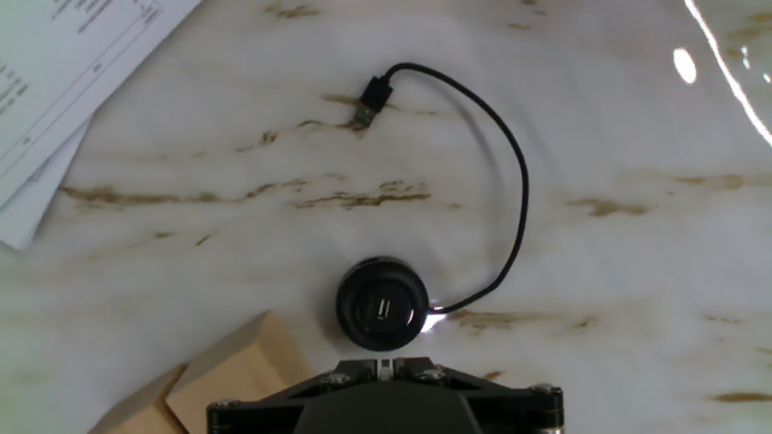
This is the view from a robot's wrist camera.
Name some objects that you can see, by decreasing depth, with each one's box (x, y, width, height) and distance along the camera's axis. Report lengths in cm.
1. white paper sheet: [0, 118, 90, 132], 33.3 cm
2. white paper sheet: [0, 0, 200, 206], 32.3 cm
3. brown cardboard box: [166, 312, 149, 122], 30.5 cm

